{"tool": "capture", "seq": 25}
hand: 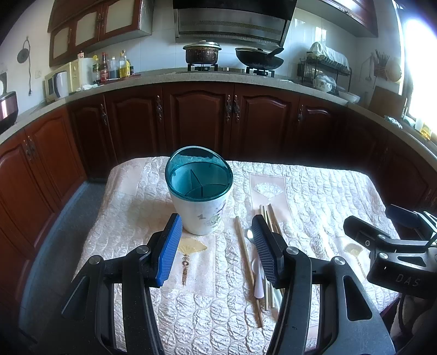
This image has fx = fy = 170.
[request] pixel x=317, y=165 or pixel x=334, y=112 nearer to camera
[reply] Pixel x=334, y=112
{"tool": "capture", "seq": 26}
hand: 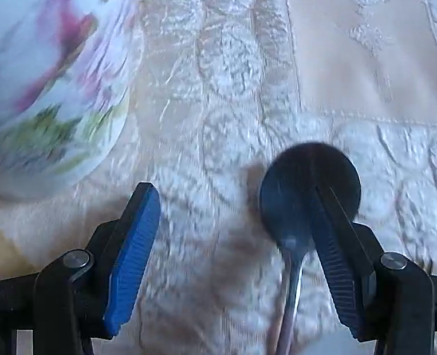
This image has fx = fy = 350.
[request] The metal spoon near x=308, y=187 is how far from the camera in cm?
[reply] Approximately 12.1 centimetres
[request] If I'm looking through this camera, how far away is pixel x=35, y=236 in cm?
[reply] Approximately 12.0 centimetres
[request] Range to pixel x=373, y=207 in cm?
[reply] Approximately 13.7 centimetres
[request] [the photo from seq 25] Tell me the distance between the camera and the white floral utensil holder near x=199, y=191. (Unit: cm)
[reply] Approximately 31.8 centimetres
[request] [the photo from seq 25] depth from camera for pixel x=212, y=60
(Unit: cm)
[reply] Approximately 87.6 centimetres
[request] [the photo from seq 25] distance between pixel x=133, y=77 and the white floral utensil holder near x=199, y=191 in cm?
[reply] Approximately 101.0 centimetres
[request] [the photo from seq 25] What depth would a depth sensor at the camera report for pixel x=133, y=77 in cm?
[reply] Approximately 85.9 centimetres
